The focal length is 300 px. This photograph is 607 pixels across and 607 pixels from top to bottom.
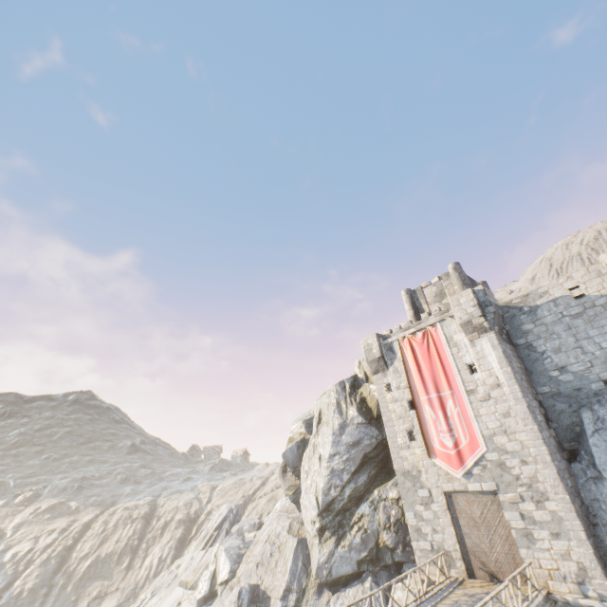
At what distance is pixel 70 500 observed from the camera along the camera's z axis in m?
58.4

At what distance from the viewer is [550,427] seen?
55.0 ft

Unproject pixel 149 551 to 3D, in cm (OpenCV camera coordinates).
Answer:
(-2204, 3547, 4341)

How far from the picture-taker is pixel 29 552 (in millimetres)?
43094

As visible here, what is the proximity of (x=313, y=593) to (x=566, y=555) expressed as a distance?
17754mm

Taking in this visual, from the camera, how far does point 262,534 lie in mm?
31219

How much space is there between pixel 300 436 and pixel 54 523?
50551 mm

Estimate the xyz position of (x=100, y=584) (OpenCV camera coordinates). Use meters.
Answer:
(-25.68, 35.50, 38.31)

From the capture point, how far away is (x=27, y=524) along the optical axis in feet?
164

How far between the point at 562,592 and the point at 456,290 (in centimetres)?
1802

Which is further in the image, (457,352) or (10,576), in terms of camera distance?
(10,576)

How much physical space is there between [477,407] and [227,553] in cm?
2910

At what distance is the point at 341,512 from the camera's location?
22.8 meters

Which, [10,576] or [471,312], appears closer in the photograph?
[471,312]

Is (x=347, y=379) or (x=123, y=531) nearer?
(x=347, y=379)

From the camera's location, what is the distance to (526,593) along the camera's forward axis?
13758mm

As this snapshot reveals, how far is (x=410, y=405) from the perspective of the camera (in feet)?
68.3

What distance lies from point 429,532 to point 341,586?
367 inches

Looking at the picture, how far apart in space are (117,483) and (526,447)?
3292 inches

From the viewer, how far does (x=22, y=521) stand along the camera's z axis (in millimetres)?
50812

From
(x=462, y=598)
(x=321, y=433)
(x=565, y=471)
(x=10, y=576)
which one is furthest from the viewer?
(x=10, y=576)

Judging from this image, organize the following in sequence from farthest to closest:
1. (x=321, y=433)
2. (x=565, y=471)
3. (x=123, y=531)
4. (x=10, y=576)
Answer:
(x=123, y=531), (x=10, y=576), (x=321, y=433), (x=565, y=471)

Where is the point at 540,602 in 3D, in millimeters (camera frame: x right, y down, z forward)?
(9978, 12617, 12797)
